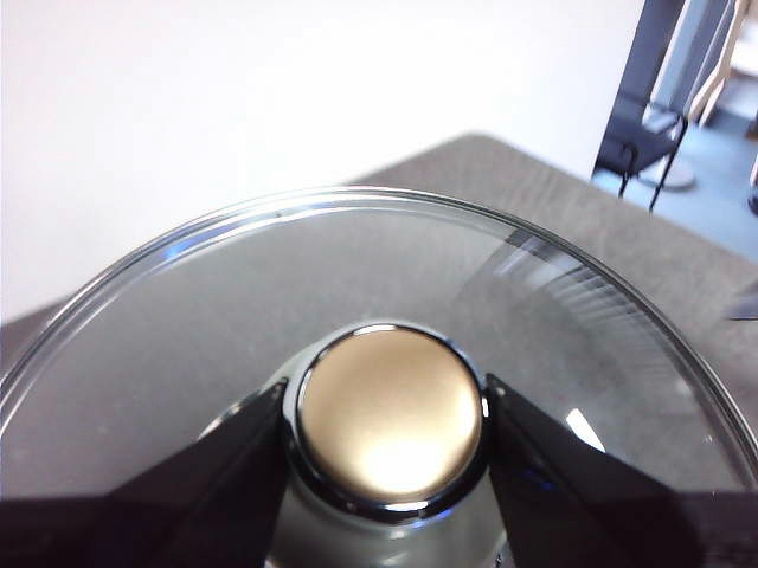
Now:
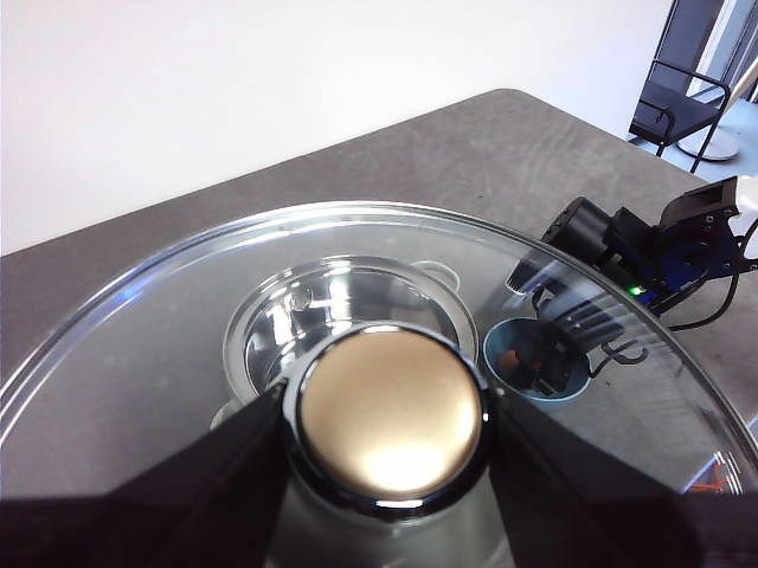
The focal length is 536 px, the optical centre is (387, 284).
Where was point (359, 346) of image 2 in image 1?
moved
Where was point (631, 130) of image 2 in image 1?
[597, 166]
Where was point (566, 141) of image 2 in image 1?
[546, 193]
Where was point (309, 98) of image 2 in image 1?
[265, 155]
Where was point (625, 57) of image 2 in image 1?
[591, 94]
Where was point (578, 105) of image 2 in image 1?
[546, 144]
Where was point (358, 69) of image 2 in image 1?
[319, 120]
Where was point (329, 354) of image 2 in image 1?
moved
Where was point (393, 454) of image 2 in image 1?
moved
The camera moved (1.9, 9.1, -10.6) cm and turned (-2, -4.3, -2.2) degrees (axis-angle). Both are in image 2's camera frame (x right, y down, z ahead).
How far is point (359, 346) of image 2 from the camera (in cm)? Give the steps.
In image 1: it moved, so can't triangulate
Depth by eye ~ 11.5 cm
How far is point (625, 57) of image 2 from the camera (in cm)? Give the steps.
In image 1: (591, 94)
Lens distortion: small
Without the rotation = (591, 94) rotated by (2, 4.3, 2.2) degrees = (650, 75)
Parallax in x = 650 - 625 = 25 px
Pixels from centre = 650 - 387 = 263 px
Depth = (focal length * move right - pixels from centre * move ahead) / parallax = (536 * 1.9 - 263 * (-10.6)) / 25 = (1018.4 - (-2787.8)) / 25 = 3806.2 / 25 = 152.2 cm
